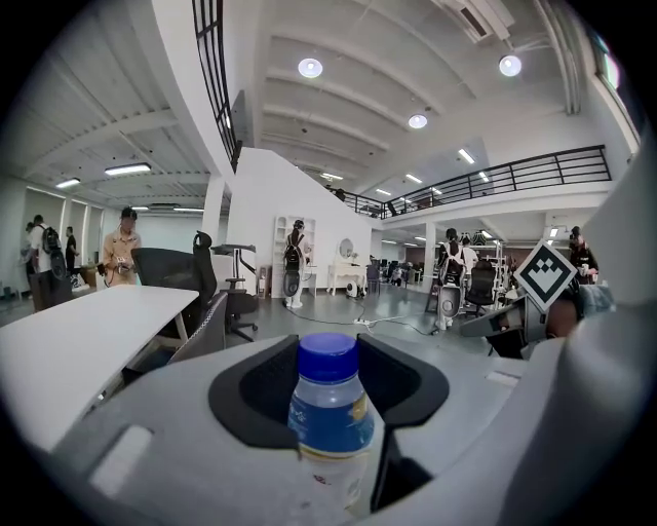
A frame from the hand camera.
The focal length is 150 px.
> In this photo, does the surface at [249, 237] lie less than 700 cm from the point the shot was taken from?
Yes.
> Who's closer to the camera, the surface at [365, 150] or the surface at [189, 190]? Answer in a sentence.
Out of the surface at [365, 150] and the surface at [189, 190], closest to the camera is the surface at [189, 190].
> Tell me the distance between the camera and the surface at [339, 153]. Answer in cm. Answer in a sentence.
The distance from the camera to the surface at [339, 153] comes out to 653 cm.
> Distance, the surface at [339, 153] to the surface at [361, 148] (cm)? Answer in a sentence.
The surface at [339, 153] and the surface at [361, 148] are 109 cm apart.
